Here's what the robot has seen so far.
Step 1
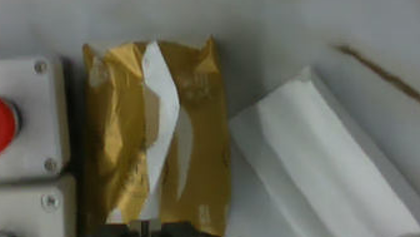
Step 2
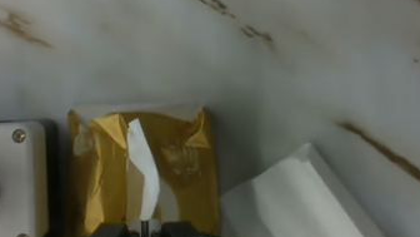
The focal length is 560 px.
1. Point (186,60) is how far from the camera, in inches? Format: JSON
{"estimate_in": 14.9}
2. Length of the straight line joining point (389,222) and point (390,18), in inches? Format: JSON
{"estimate_in": 5.2}
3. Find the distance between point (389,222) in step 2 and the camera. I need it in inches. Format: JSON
{"estimate_in": 15.3}
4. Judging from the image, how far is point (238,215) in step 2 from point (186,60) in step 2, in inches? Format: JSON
{"estimate_in": 4.2}
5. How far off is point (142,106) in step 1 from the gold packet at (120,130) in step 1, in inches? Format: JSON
{"estimate_in": 0.9}
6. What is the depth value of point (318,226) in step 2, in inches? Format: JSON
{"estimate_in": 14.6}
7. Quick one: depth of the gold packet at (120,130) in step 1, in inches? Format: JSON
{"estimate_in": 14.2}
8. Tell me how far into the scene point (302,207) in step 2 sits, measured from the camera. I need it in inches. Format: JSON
{"estimate_in": 14.6}
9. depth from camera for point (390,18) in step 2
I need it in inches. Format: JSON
{"estimate_in": 15.1}
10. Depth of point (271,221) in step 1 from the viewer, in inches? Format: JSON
{"estimate_in": 16.3}
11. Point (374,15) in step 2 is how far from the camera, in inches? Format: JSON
{"estimate_in": 15.1}
